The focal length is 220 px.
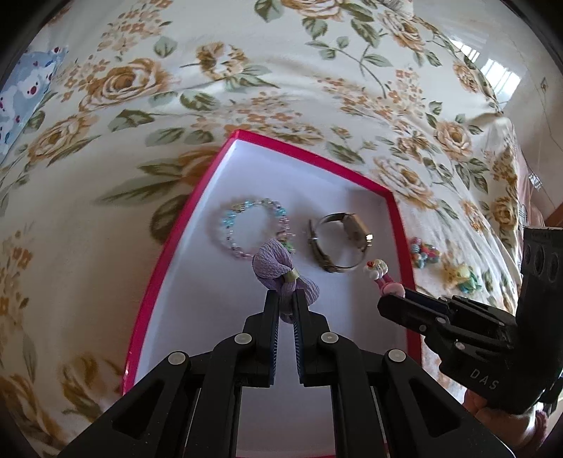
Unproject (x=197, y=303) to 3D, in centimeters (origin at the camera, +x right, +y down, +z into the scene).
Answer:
(-6.2, 4.4, 14.1)

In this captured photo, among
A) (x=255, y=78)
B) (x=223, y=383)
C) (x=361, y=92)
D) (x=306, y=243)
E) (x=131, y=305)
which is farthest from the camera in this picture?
(x=361, y=92)

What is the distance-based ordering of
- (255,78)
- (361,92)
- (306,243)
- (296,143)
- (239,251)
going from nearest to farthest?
(239,251)
(306,243)
(296,143)
(255,78)
(361,92)

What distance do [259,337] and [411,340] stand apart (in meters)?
0.16

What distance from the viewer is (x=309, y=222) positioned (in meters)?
0.21

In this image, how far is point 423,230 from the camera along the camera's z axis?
27.6 cm

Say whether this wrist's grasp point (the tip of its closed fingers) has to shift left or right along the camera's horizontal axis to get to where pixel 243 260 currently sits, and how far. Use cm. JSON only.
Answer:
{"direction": "left", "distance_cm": 3.3}

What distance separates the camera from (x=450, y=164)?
1.580 feet

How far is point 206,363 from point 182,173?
182mm

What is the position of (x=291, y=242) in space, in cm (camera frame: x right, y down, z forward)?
(0.6, 0.1, 19.5)

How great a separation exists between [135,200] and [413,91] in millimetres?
639

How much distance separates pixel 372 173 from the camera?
302 millimetres

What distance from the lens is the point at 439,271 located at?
246 millimetres

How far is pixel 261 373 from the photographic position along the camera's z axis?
2.62 inches

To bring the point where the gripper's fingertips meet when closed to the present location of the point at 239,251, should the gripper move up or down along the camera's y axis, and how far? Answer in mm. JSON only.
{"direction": "up", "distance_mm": 27}

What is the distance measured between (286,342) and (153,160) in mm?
223

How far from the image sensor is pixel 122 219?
149 millimetres

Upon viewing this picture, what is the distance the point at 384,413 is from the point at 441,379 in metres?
0.19

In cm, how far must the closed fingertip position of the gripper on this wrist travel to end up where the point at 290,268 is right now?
1.9

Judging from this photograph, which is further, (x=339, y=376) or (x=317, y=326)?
(x=317, y=326)

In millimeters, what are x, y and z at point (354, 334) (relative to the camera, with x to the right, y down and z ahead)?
(60, 80, 168)

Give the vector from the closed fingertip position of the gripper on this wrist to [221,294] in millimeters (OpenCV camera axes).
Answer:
(-47, 3, 20)

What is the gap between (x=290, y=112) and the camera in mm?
324

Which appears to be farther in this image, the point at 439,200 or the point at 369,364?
the point at 439,200

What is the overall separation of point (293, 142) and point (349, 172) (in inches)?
3.71

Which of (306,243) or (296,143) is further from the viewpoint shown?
(296,143)

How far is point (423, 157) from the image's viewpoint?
0.42 meters
